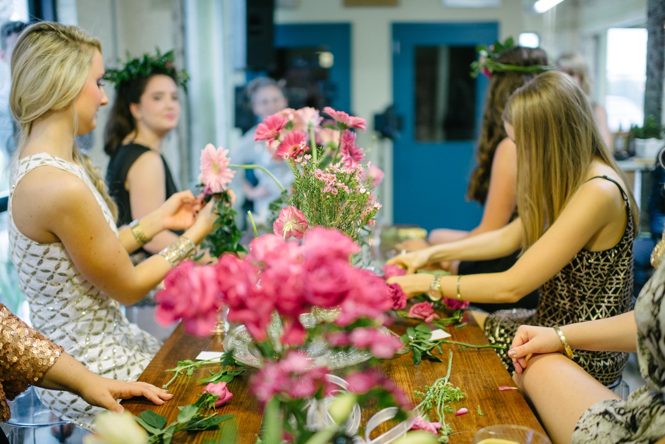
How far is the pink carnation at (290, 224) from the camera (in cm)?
127.3
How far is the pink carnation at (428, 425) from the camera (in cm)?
95.8
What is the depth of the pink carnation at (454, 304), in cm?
159.5
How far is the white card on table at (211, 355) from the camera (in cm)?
133.3
